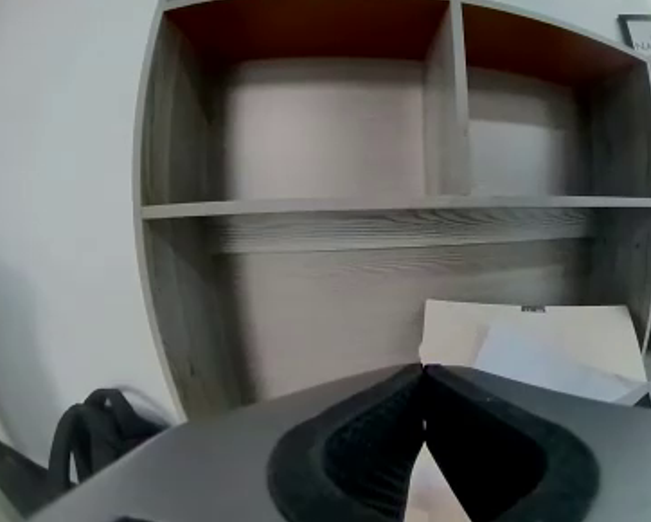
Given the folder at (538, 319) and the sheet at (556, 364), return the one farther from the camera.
the folder
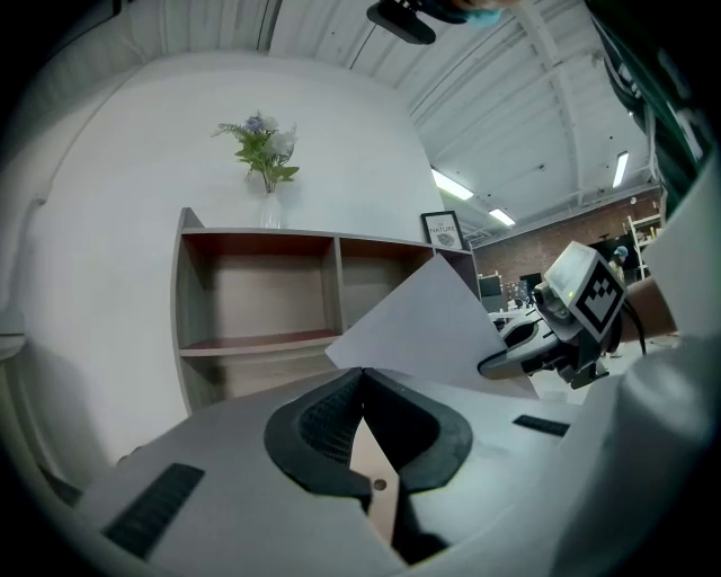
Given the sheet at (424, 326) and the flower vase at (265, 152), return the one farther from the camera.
the flower vase
